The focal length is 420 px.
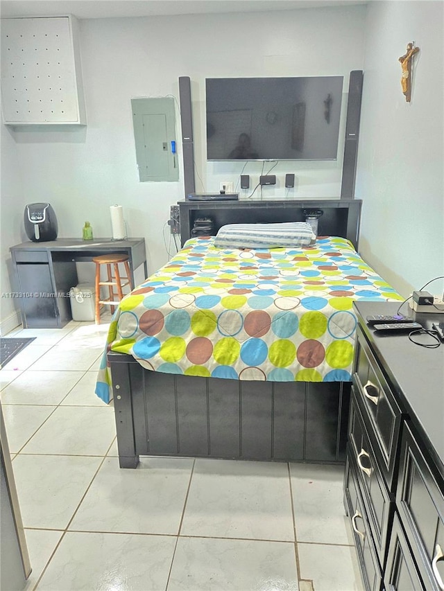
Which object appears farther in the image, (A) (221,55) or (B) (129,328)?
(A) (221,55)

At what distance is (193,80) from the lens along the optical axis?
135 inches

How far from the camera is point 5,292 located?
354 cm

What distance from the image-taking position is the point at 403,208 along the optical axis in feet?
7.63

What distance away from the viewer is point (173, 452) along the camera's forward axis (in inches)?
74.2

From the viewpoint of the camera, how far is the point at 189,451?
1.88 metres

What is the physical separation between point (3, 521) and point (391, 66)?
116 inches

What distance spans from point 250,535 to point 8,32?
3817mm

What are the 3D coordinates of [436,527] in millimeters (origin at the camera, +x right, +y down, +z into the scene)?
(371, 401, 729)

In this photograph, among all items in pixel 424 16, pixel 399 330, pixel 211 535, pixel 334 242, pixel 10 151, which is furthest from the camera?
pixel 10 151

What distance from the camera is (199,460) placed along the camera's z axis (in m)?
1.96

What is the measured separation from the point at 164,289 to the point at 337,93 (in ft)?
7.64

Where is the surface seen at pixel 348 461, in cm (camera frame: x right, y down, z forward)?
(46, 60, 152)

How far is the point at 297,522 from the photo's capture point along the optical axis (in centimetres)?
161

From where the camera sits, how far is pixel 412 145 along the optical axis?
218cm

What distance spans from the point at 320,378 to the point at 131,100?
2.92m

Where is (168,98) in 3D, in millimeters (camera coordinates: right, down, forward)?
(-437, -1628, 3477)

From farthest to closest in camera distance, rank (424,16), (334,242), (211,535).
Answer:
1. (334,242)
2. (424,16)
3. (211,535)

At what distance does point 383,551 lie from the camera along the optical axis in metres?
1.04

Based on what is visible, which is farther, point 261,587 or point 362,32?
point 362,32

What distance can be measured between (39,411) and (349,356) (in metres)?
1.77

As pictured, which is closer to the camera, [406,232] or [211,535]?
[211,535]

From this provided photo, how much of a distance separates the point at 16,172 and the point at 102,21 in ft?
4.68
